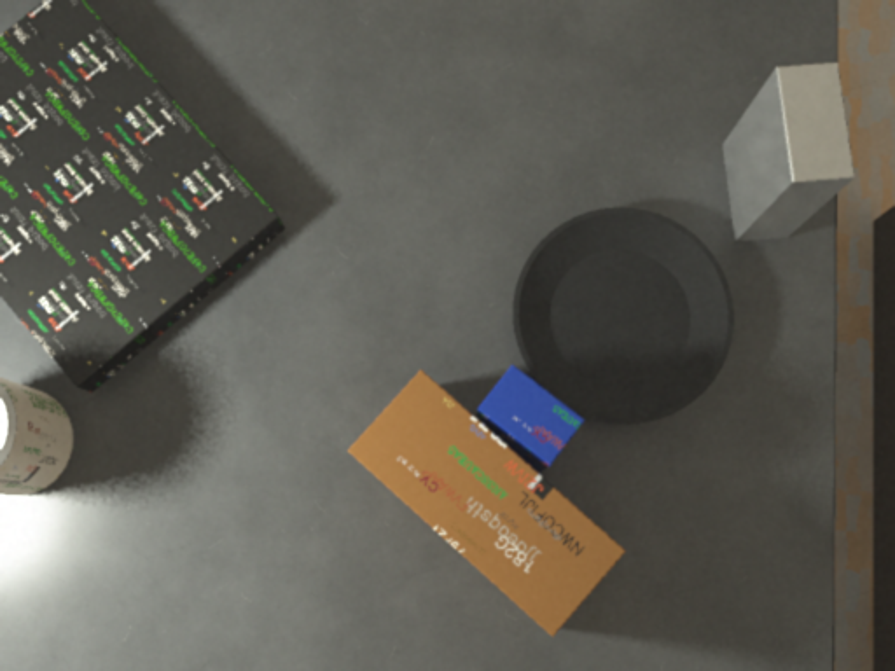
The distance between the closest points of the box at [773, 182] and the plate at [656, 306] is 2.5 centimetres.
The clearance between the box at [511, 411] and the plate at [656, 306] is 0.9 centimetres.
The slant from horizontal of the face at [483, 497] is 0 deg.
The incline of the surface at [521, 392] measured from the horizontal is 0 deg.
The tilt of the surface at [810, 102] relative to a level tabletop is 0 deg.
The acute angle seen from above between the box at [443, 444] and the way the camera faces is 47 deg.
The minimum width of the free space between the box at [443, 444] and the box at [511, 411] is 0.5 centimetres.
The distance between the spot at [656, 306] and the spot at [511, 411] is 15.8 centimetres.
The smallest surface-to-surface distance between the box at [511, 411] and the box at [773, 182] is 18.0 centimetres.
